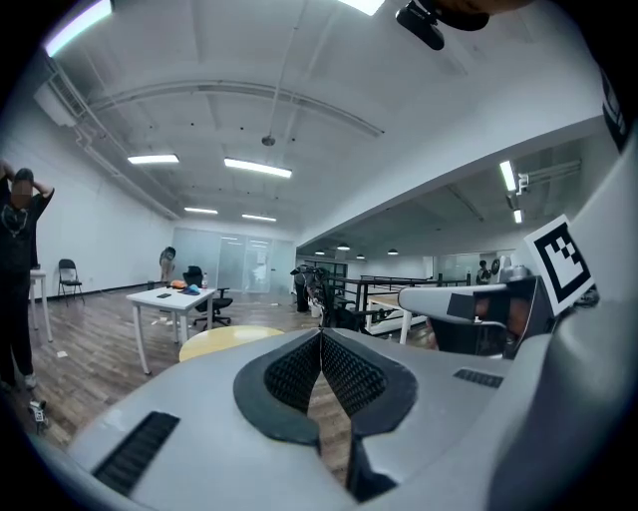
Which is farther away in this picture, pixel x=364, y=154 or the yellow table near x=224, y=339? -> Pixel x=364, y=154
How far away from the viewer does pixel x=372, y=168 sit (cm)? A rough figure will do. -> 237 centimeters
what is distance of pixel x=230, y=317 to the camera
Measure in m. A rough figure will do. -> 2.79 meters
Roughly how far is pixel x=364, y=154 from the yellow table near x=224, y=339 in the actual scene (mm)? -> 3415 millimeters
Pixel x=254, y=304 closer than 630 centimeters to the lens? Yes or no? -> Yes
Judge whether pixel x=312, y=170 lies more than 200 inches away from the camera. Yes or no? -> No
